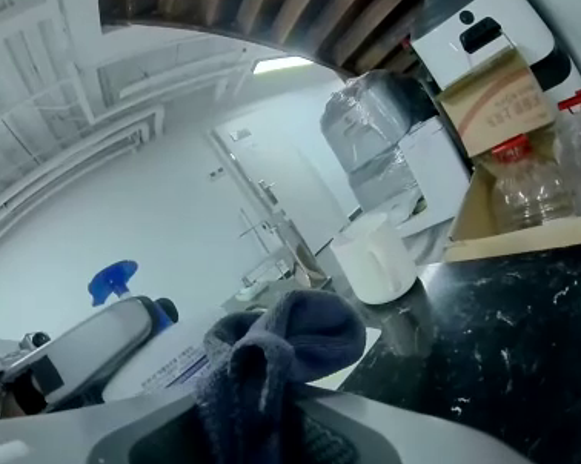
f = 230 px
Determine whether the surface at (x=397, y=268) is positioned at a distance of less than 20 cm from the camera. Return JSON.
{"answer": false}
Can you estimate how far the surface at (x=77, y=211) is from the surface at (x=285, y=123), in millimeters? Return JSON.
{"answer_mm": 2798}
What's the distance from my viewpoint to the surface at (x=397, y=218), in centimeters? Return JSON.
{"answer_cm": 93.1}
